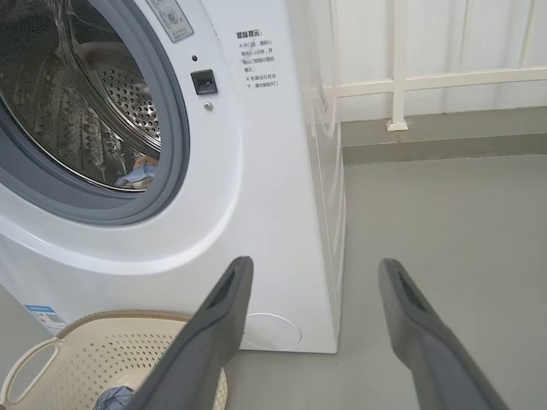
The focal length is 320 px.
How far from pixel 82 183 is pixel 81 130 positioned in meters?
0.19

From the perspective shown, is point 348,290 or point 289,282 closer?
point 289,282

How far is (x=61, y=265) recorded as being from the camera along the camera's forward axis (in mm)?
494

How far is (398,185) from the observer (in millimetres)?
898

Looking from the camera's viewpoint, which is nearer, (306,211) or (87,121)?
(306,211)

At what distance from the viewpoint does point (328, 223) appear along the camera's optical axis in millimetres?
408

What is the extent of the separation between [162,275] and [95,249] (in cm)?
11.3

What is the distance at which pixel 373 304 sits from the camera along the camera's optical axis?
1.845 feet

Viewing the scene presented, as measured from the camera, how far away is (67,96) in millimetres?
635

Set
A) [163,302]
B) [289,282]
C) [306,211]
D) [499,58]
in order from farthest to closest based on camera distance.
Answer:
[499,58], [163,302], [289,282], [306,211]

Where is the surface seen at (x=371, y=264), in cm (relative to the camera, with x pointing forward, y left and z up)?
(64.8, -20.8, -12.6)

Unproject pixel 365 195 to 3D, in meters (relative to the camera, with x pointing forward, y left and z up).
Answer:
(0.889, -0.267, 0.025)

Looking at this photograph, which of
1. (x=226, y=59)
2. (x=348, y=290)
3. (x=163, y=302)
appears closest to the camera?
(x=226, y=59)

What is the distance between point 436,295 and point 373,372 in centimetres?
19.6

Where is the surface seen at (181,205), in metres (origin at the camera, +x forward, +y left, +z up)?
(0.405, 0.111, -0.001)

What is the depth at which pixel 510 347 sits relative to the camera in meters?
0.43

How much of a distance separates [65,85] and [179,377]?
72.8 cm

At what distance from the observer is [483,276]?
1.838ft

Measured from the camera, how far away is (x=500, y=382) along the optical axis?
0.40 m

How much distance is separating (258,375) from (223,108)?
1.347ft

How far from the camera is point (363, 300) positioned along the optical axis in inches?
22.62

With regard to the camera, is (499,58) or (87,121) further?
(499,58)

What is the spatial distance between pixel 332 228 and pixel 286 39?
267mm
